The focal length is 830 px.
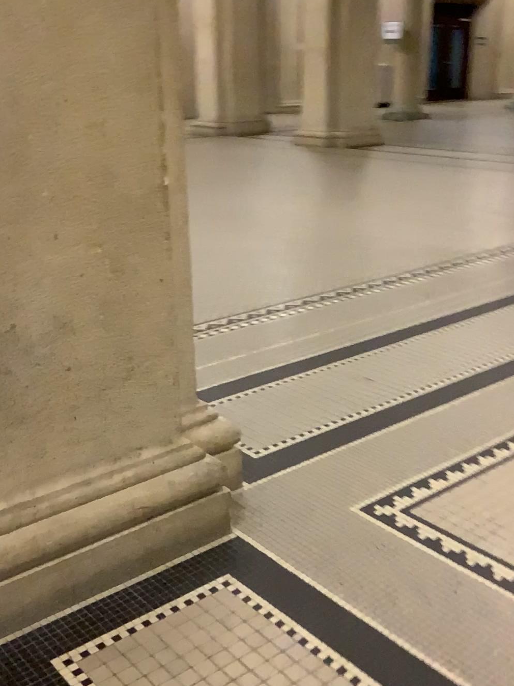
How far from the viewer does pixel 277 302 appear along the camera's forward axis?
4273mm

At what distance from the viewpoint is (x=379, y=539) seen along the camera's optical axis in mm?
2194

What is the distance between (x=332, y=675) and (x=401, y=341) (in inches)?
86.9

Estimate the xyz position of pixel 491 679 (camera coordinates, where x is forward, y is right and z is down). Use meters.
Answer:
(1.68, 0.48, 0.69)

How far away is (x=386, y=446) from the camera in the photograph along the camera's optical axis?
2.75m

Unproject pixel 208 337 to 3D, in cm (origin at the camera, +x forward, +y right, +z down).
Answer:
(376, -22, -3)

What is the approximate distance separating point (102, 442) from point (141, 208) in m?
0.56

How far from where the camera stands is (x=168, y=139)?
1.94m

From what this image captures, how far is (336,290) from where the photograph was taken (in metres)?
4.48

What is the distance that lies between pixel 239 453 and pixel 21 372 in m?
0.97

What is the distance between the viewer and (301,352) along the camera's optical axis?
141 inches

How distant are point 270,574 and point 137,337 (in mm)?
673

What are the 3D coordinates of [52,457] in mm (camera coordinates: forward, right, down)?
(1913, -470, 264)

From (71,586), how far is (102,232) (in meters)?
0.83

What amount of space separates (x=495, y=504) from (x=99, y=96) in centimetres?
155

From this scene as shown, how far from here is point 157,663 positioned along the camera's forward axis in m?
1.74

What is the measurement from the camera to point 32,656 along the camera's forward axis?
1767 mm

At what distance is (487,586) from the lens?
1995 millimetres
